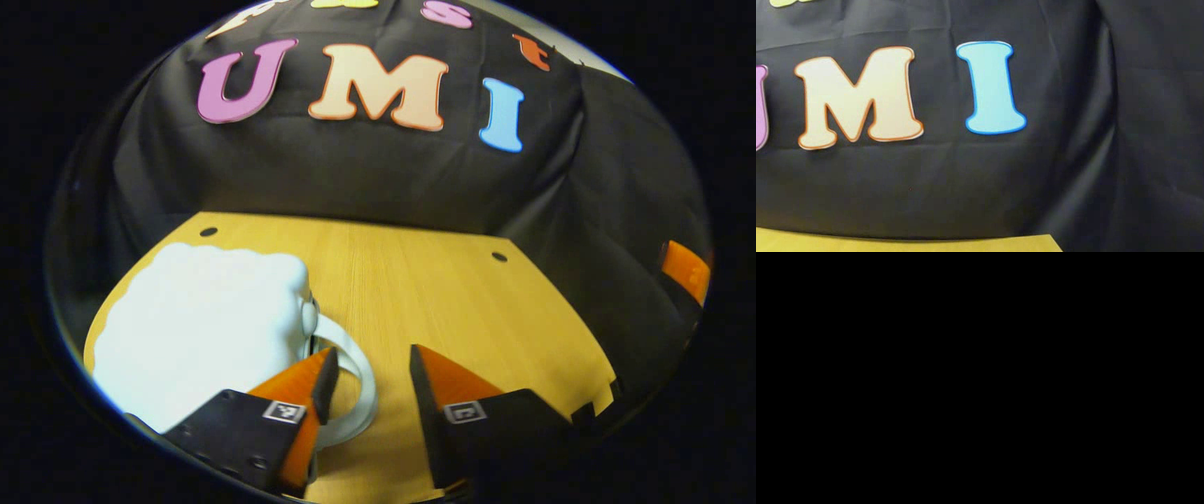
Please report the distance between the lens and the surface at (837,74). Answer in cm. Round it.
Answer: 62
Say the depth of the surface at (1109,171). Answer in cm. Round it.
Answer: 82
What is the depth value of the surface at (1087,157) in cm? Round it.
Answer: 81
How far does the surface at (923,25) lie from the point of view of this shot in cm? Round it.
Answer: 70
